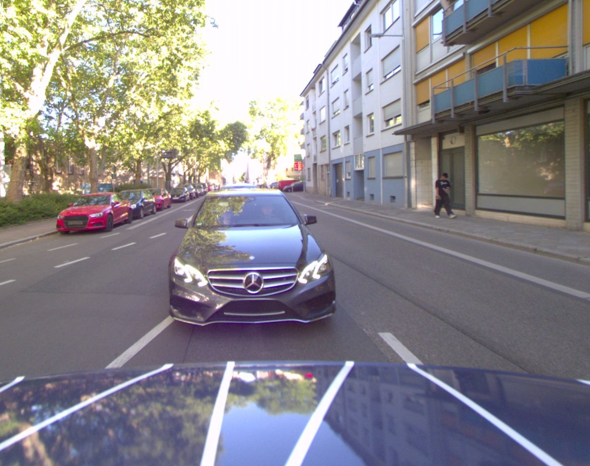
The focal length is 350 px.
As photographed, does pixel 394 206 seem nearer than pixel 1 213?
No

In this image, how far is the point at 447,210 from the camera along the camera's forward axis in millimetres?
14178

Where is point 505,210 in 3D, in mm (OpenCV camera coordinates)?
(6694, -852, 12983)

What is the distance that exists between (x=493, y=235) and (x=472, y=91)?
436 centimetres

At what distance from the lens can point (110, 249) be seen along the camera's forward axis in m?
9.05

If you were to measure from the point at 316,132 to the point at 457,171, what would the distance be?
25.1m

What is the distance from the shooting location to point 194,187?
37515 millimetres

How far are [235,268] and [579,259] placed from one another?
25.0ft

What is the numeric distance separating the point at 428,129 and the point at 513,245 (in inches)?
290

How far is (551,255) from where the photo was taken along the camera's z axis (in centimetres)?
857

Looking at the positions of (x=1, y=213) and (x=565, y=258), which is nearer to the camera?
(x=565, y=258)

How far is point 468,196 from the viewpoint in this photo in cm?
1449

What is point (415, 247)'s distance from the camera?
9.75 meters

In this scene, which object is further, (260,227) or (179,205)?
(179,205)

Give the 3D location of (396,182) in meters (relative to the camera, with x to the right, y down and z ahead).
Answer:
(5.28, -2.84, 20.18)

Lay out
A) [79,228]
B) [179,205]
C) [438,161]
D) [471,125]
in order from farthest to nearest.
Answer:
[179,205] > [438,161] > [471,125] > [79,228]

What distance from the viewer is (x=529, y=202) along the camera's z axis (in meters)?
12.0

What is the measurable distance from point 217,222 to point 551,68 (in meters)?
9.78

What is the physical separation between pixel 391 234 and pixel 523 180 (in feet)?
20.2

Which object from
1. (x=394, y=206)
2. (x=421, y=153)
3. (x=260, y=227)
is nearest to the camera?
(x=260, y=227)

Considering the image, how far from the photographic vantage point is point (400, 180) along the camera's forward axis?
64.5 ft

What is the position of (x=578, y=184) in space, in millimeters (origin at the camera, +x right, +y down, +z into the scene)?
(6995, -1334, 10301)

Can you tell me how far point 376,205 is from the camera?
74.6 feet
